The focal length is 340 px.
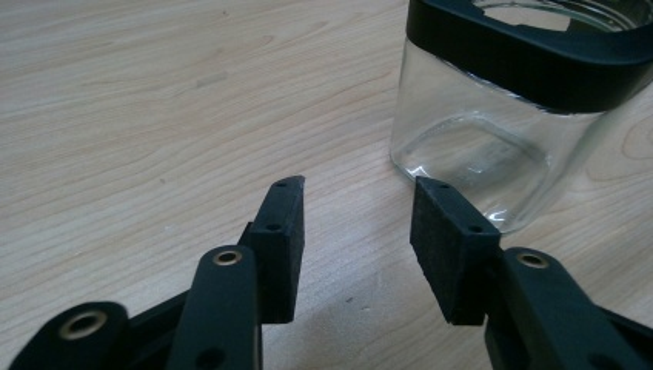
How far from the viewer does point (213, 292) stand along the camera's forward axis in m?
0.060

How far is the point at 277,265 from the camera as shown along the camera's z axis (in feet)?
0.254

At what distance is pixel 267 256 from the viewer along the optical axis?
0.077m
